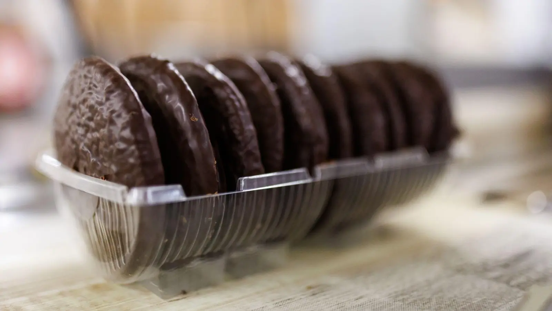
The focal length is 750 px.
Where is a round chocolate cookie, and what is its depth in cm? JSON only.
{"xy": [111, 157], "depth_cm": 23.2}
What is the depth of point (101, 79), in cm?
23.7
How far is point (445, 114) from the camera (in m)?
0.329
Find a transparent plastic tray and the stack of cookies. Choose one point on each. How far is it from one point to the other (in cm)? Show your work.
Transparent plastic tray: pixel (229, 218), depth ≈ 25.0 cm
Stack of cookies: pixel (242, 118), depth ≈ 25.0 cm
Difference across the image ≈ 3.4 cm
Depth difference = 25.0 − 25.0 = 0.0 cm
Total distance = √(difference across the image² + depth difference²) = √(3.4² + 0.0²) = 3.4 cm
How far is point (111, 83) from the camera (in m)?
0.234
